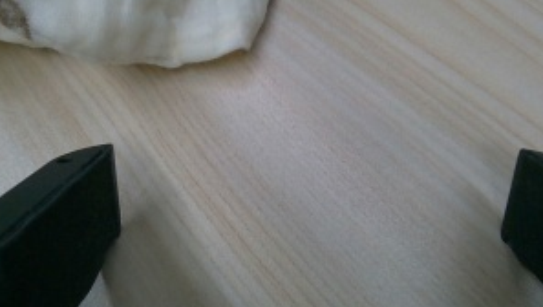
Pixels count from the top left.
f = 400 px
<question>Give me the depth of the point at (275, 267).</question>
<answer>95 mm.</answer>
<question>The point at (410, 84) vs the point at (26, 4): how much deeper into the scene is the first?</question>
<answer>26 mm.</answer>
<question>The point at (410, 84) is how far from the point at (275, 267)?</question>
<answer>65 mm.</answer>
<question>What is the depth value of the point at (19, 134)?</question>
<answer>109 mm.</answer>
